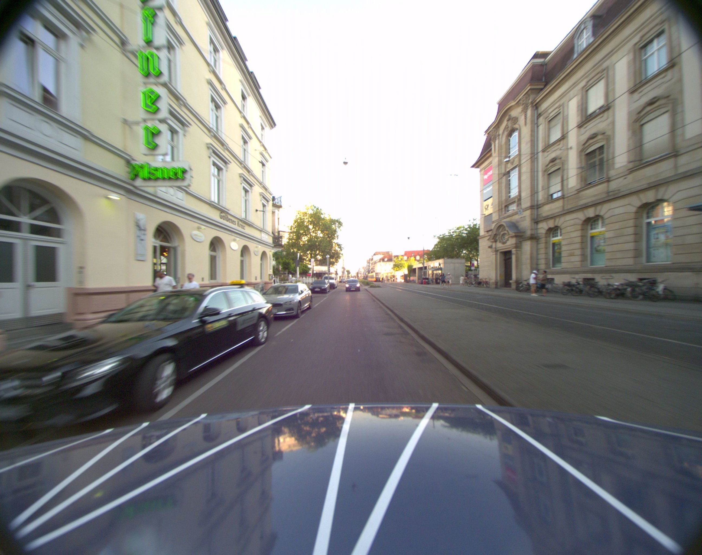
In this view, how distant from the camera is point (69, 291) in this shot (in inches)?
260

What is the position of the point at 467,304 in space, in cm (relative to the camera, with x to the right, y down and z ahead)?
(643, 135, 1373)

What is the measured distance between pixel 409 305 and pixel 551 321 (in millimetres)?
5773

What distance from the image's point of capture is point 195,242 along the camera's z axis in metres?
11.5

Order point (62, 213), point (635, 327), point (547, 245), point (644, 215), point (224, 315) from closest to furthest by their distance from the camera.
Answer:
point (224, 315)
point (62, 213)
point (635, 327)
point (644, 215)
point (547, 245)

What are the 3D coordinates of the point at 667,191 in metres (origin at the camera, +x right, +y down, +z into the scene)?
(16.75, -4.70, 13.10)

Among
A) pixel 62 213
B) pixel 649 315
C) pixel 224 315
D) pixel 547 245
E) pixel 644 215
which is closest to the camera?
pixel 224 315

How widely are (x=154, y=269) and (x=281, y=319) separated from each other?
5.47m

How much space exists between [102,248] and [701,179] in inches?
977

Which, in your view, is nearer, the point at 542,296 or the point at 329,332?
the point at 329,332

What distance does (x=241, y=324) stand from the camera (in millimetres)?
5202

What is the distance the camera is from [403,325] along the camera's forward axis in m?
8.14

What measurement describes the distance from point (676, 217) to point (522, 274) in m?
11.1

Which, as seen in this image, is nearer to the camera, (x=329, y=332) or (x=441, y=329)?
(x=441, y=329)

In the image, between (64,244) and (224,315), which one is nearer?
(224,315)

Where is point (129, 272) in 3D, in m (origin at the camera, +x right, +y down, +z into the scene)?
(-7.36, -0.25, 8.14)

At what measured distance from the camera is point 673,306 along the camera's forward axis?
11453 mm

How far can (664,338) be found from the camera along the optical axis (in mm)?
6068

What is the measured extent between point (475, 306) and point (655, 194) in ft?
39.3

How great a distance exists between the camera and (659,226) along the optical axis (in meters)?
14.1

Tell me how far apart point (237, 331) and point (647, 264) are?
2203 centimetres

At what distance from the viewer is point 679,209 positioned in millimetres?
12640

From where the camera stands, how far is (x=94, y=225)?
6942 millimetres
